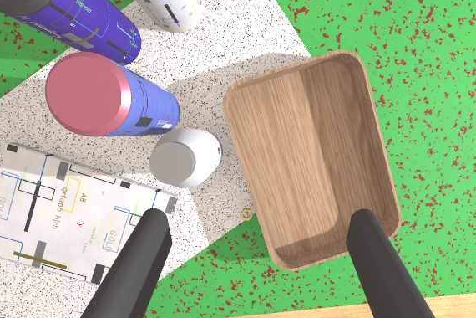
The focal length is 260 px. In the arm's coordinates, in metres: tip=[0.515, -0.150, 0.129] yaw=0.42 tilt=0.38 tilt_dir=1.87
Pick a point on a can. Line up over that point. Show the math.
Can: pixel (107, 99)
Where the gripper would land: (251, 167)
Offset right in the image ≈ -0.094 m
Offset up in the image ≈ 0.060 m
Image right, in the arm's axes = (cos(yaw), sin(yaw)) = (cos(0.42), sin(0.42)) = (0.913, 0.408)
Image up, in the arm's axes = (-sin(yaw), cos(yaw)) = (-0.408, 0.913)
Move = offset right × image right + offset up × image up = -0.094 × (0.913, 0.408) + 0.060 × (-0.408, 0.913) = (-0.110, 0.016) m
Target = tip + move = (0.515, -0.150) + (-0.110, 0.016) = (0.405, -0.134) m
Length of the move = √((-0.110)² + 0.016²) = 0.111 m
Lined up before moving (within 0.02 m)? 0.111 ≥ 0.02, so no
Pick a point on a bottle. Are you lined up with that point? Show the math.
Bottle: pixel (182, 159)
Where the gripper would land: (251, 167)
Offset right in the image ≈ -0.051 m
Offset up in the image ≈ 0.021 m
Image right, in the arm's axes = (cos(yaw), sin(yaw)) = (cos(0.42), sin(0.42)) = (0.913, 0.408)
Image up, in the arm's axes = (-sin(yaw), cos(yaw)) = (-0.408, 0.913)
Move = offset right × image right + offset up × image up = -0.051 × (0.913, 0.408) + 0.021 × (-0.408, 0.913) = (-0.055, -0.002) m
Target = tip + move = (0.515, -0.150) + (-0.055, -0.002) = (0.460, -0.152) m
Length of the move = √((-0.055)² + (-0.002)²) = 0.055 m
Lined up (within 0.02 m)? 0.055 ≥ 0.02, so no
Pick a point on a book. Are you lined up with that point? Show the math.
Book: pixel (68, 212)
Where the gripper would land: (251, 167)
Offset right in the image ≈ -0.205 m
Offset up in the image ≈ -0.051 m
Image right, in the arm's axes = (cos(yaw), sin(yaw)) = (cos(0.42), sin(0.42)) = (0.913, 0.408)
Image up, in the arm's axes = (-sin(yaw), cos(yaw)) = (-0.408, 0.913)
Move = offset right × image right + offset up × image up = -0.205 × (0.913, 0.408) + (-0.051) × (-0.408, 0.913) = (-0.166, -0.130) m
Target = tip + move = (0.515, -0.150) + (-0.166, -0.130) = (0.349, -0.280) m
Length of the move = √((-0.166)² + (-0.130)²) = 0.211 m
Lined up (within 0.02 m)? 0.211 ≥ 0.02, so no
